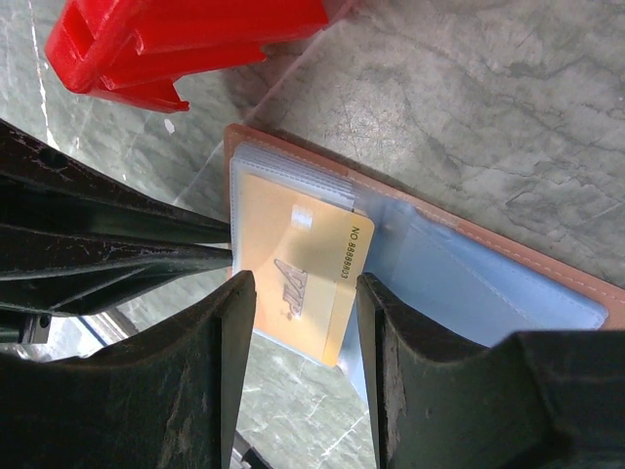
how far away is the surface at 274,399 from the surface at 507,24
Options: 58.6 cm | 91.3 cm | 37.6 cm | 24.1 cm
24.1 cm
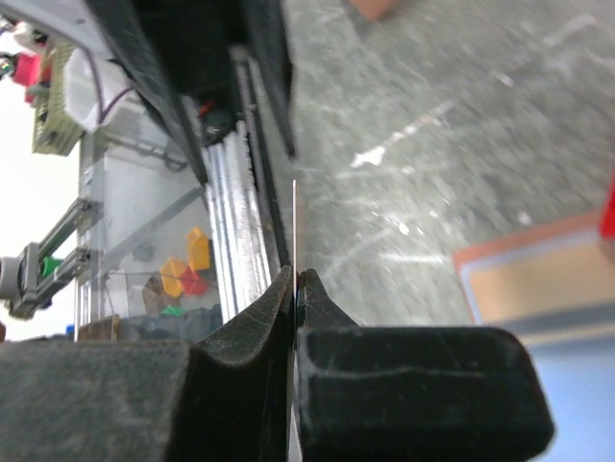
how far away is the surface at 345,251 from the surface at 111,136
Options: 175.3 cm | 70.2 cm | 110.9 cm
70.2 cm
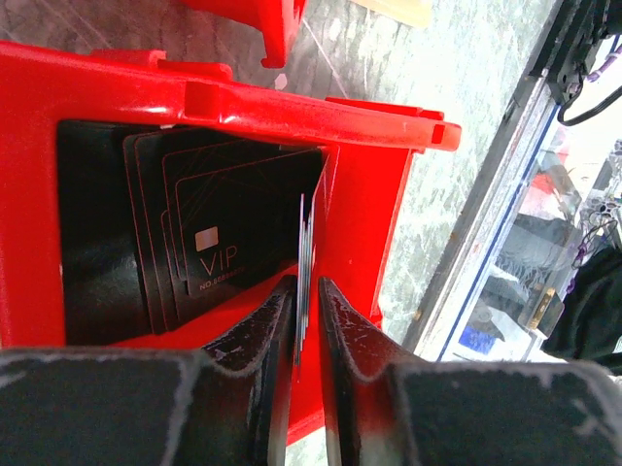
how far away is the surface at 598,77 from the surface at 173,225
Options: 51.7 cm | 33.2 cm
51.7 cm
